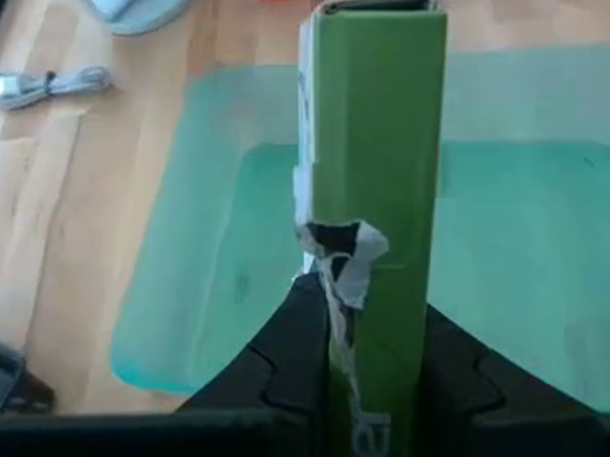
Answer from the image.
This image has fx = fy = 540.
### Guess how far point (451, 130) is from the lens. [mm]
It's about 328 mm away.

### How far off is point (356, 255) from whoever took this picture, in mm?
Looks like 65 mm.

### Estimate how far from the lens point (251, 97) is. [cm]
I'd estimate 32.7 cm.

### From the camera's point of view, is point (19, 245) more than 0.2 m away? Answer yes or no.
Yes.

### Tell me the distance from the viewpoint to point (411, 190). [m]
Depth: 0.063 m.

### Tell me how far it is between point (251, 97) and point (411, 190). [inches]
They're about 11.0 in apart.

